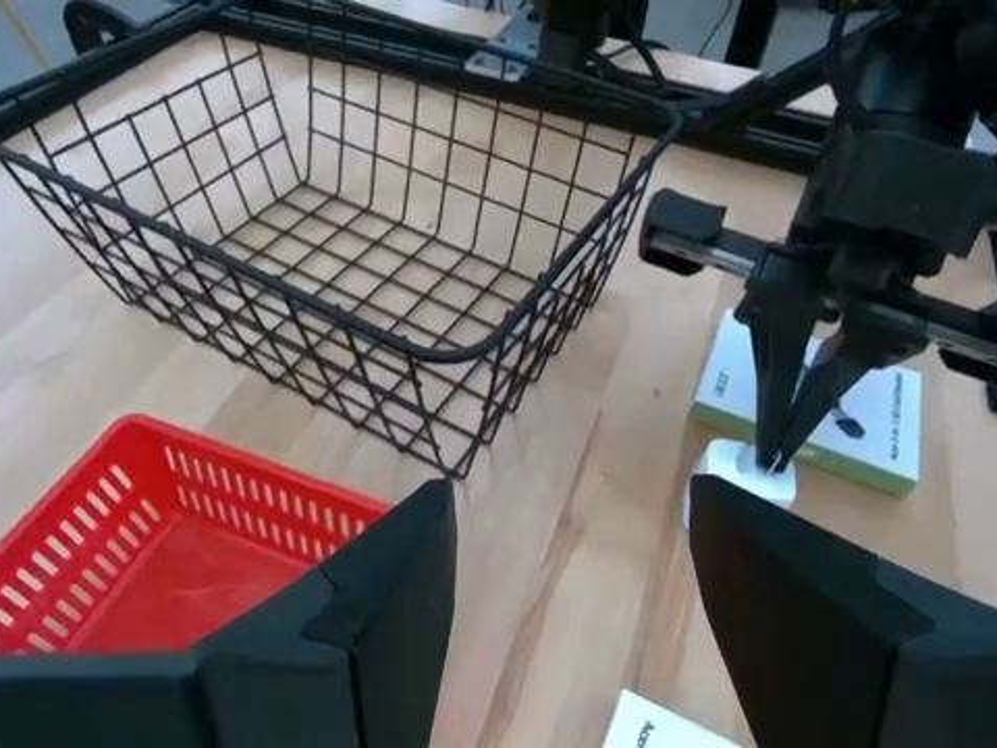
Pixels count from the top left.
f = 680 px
- What's the distance from the claw tips to the red basket seen at (148, 518)?
- The Euclidean distance from the gripper fingertips to the red basket seen at (148, 518) is 25.9 cm.
- What's the distance from the claw tips to the white-and-green card box seen at (856, 416)?
- The Euclidean distance from the gripper fingertips to the white-and-green card box seen at (856, 416) is 30.9 cm.
